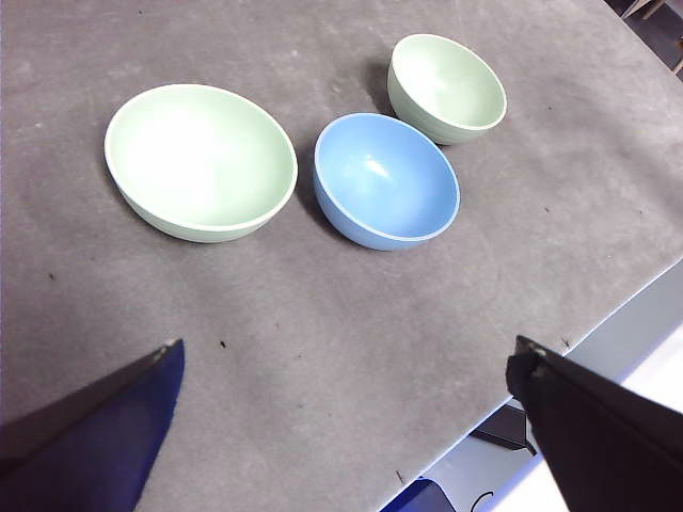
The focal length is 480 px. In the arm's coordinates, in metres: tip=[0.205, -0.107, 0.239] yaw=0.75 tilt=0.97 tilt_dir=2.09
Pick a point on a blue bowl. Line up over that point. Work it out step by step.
Blue bowl: pixel (387, 178)
Where the gripper would land: (240, 494)
Gap right in the image ~ 0.108 m
Gap up in the image ~ 0.278 m
Image right, in the arm's axes = (cos(yaw), sin(yaw)) = (cos(0.75), sin(0.75)) = (0.732, 0.682)
Image up, in the arm's axes = (-sin(yaw), cos(yaw)) = (-0.682, 0.732)
Move = gap right * image right + gap up * image up = 0.108 * (0.732, 0.682) + 0.278 * (-0.682, 0.732) = (-0.111, 0.277) m
Goal = tip + move = (0.205, -0.107) + (-0.111, 0.277) = (0.094, 0.170) m
Length of the move = sqrt((-0.111)**2 + 0.277**2) = 0.298 m
Lined up to begin with (within 0.02 m)? 0.298 >= 0.02, so no
